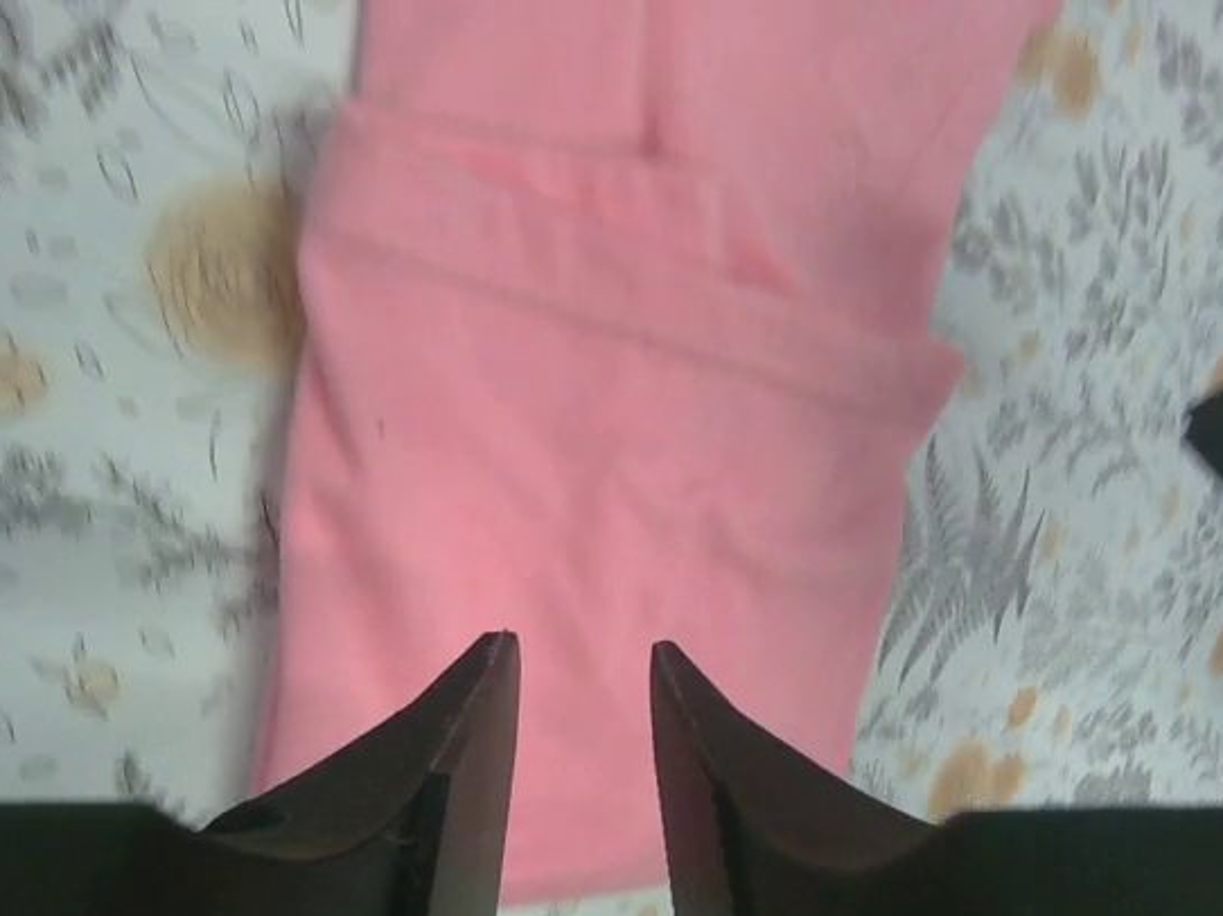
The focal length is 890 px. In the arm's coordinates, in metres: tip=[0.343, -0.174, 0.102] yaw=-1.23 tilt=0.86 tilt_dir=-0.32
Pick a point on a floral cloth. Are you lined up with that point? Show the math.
Floral cloth: at (98, 159)
Going straight down, the gripper lands at: (396, 564)
Error right in the picture ≈ -0.052 m
Error up in the picture ≈ 0.085 m
Picture right, in the arm's axes = (cos(yaw), sin(yaw)) = (cos(-1.23), sin(-1.23)) = (0.334, -0.942)
Picture up, in the arm's axes = (-sin(yaw), cos(yaw)) = (0.942, 0.334)
Move = error right × picture right + error up × picture up = -0.052 × (0.334, -0.942) + 0.085 × (0.942, 0.334) = (0.063, 0.077) m
Goal = tip + move = (0.343, -0.174) + (0.063, 0.077) = (0.406, -0.097) m
Distance to move = √(0.063² + 0.077²) = 0.099 m
Lined up (within 0.02 m)? 0.099 ≥ 0.02, so no
